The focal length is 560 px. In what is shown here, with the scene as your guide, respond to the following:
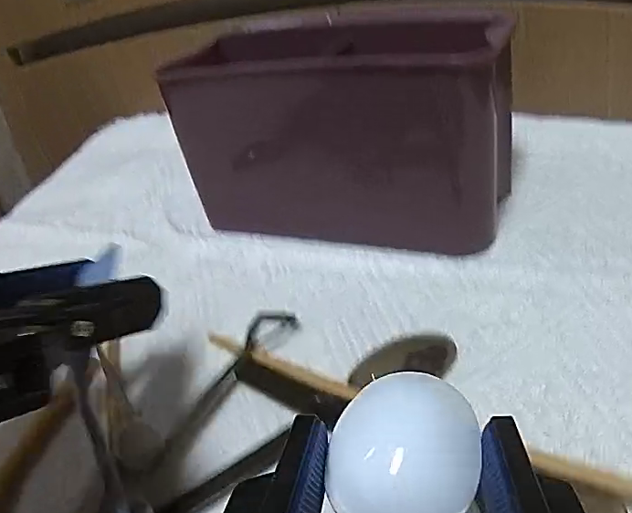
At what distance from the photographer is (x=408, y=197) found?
268 mm

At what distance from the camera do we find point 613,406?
0.607ft

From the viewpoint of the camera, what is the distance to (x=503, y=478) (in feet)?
0.282

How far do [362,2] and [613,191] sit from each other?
0.778 feet

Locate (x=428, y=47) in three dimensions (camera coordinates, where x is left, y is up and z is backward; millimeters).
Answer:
(-58, 115, -288)

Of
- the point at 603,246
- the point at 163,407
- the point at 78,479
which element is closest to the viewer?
the point at 78,479

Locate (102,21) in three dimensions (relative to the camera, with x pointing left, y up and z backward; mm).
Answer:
(225, 239, -513)

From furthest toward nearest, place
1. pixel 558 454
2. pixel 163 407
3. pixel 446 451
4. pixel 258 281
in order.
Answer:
pixel 258 281 > pixel 163 407 > pixel 558 454 > pixel 446 451

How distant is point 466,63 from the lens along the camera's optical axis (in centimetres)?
21.6

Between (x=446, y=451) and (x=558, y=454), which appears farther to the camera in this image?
(x=558, y=454)

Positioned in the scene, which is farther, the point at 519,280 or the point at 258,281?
the point at 258,281

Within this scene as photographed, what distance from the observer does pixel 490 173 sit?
253 mm

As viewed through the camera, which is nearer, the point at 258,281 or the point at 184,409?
the point at 184,409

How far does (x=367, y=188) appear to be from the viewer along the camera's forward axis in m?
0.276

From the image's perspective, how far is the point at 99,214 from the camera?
40.6 cm

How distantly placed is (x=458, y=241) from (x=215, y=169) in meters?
0.142

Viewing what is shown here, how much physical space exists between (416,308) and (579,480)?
11.5 cm

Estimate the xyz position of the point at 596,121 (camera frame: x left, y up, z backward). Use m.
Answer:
(-0.200, 0.101, -0.364)

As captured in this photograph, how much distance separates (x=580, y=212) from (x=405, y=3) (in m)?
0.210

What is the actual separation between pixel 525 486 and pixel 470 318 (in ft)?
0.541

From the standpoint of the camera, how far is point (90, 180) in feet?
1.513

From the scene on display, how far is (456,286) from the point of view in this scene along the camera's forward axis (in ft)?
0.854

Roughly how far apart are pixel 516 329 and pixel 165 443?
0.156 meters
